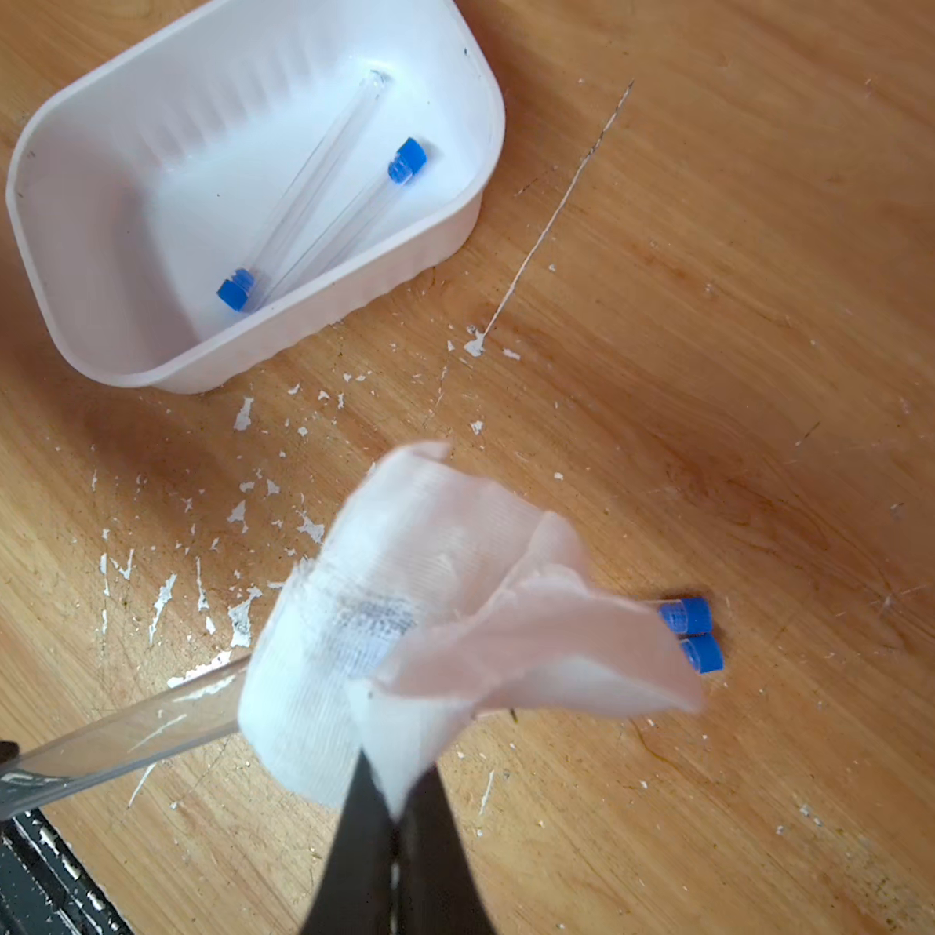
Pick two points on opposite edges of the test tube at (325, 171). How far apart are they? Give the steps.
Actual span ≈ 16.5 cm
Edge pixels: (232, 309), (389, 78)
Span in the image = √((389 − 232)² + (309 − 78)²) = 279 px
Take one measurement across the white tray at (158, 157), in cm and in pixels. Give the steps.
Actual span ≈ 24.7 cm
Edge pixels: (35, 291), (478, 48)
Span in the image = √((478 − 35)² + (291 − 48)²) = 505 px
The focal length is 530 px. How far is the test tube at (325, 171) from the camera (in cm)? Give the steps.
Distance = focal length × actual span / span in the image = 530 × 16.5 / 279 = 31.3 cm
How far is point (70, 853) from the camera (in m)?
0.293
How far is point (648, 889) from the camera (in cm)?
25.2
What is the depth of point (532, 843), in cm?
26.1
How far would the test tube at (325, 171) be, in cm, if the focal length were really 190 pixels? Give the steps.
Distance = focal length × actual span / span in the image = 190 × 16.5 / 279 = 11.2 cm
